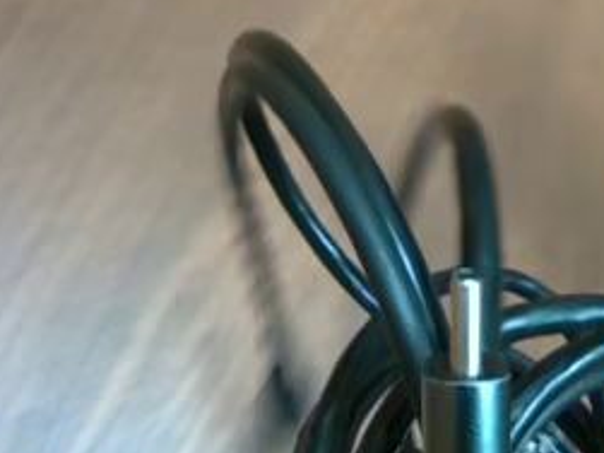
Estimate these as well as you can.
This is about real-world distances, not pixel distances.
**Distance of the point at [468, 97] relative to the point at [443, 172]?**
5.1 cm

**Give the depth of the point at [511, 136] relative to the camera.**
40.7 cm

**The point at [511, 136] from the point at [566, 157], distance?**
3.3 cm

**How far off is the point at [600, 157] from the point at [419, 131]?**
10.4 cm

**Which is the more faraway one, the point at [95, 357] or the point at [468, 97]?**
the point at [468, 97]

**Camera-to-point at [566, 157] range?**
40.6 cm

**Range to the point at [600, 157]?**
41.0 cm

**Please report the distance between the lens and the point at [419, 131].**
39.8 cm

